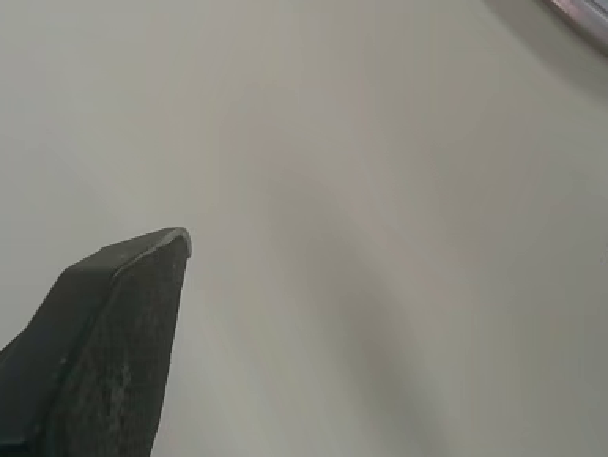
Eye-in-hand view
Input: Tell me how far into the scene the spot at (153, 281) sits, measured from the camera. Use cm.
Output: 8.6 cm
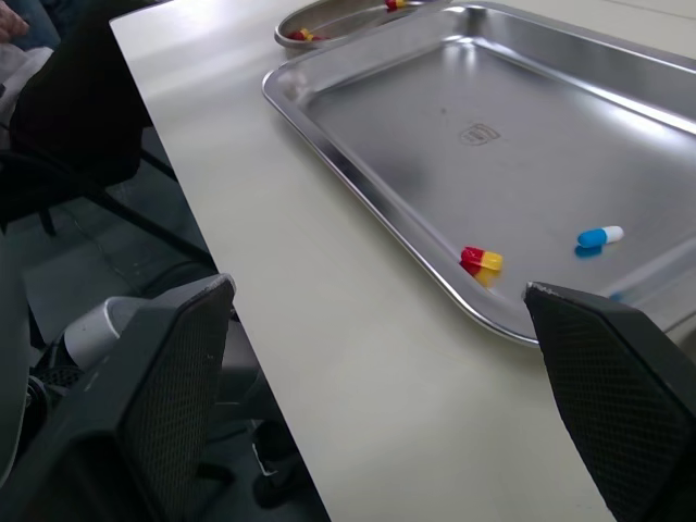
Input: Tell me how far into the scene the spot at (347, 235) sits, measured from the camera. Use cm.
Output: 23.1 cm
